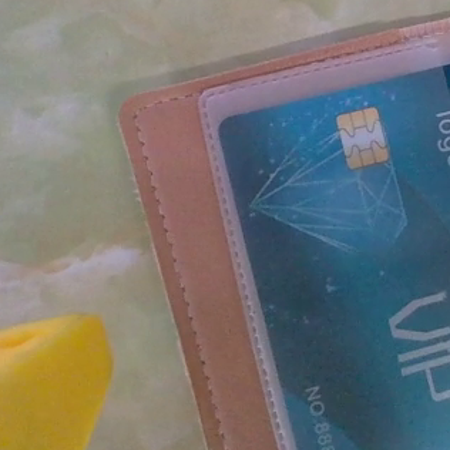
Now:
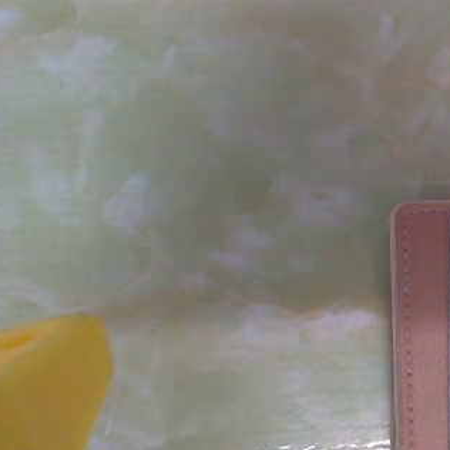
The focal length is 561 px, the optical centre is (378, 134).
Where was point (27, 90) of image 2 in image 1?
out of view
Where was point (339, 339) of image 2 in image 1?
[96, 290]
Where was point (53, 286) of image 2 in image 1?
out of view
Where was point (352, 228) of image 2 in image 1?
[86, 144]
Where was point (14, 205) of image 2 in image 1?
out of view
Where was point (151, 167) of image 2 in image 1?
out of view
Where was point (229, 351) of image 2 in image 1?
out of view
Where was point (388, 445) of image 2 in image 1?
[189, 413]
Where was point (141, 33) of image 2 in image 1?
out of view
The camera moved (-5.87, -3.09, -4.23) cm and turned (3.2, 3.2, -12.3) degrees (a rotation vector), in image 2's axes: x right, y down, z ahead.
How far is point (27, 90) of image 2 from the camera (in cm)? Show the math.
In image 1: out of view, so can't triangulate
Depth by eye ≈ 14.3 cm
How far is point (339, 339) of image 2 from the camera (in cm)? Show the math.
In image 1: (96, 290)
Lens distortion: small
Corrected for the turn = (96, 290) rotated by (-3.2, -3.2, 12.3) degrees = (19, 259)
Parallax in x = 19 - 339 = -320 px
Pixels from centre = 19 - 378 = -359 px
Depth = (focal length × move right - pixels from centre × move ahead) / parallax = (561 × (-5.87) - (-359) × (-4.23)) / (-320) = (-3293.07 - 1518.57) / (-320) = -4811.64 / (-320) = 15.0 cm
